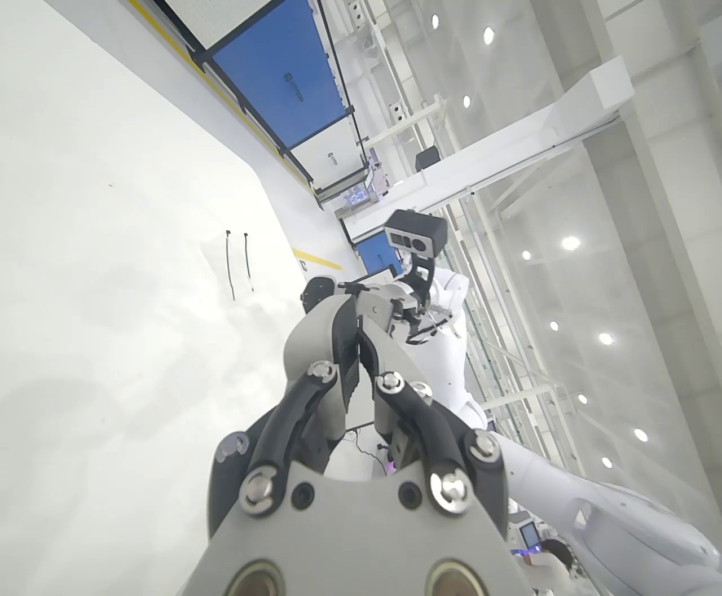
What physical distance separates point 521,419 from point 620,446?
1.220m

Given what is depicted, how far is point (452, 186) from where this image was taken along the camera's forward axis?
282.6 cm

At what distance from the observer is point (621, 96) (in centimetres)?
202.2

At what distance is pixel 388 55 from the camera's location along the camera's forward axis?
3.770m

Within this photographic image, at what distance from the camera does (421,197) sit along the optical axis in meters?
2.931

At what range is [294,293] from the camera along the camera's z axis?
1.913 ft

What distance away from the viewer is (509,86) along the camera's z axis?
301.7 cm

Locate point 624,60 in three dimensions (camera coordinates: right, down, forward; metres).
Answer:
(2.162, -1.929, 2.009)

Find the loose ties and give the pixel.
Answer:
(227, 255)

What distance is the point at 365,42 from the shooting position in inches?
142.96

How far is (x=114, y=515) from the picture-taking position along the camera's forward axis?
174 mm

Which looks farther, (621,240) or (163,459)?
(621,240)

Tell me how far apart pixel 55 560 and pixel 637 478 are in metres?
5.463

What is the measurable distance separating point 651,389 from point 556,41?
12.378ft

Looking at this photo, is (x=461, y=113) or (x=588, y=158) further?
(x=461, y=113)

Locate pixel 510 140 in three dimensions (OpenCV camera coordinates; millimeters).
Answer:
(1615, -1660, 2586)

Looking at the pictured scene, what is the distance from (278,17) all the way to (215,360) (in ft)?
6.670

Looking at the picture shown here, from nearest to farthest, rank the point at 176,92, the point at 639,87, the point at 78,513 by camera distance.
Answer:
the point at 78,513 → the point at 176,92 → the point at 639,87
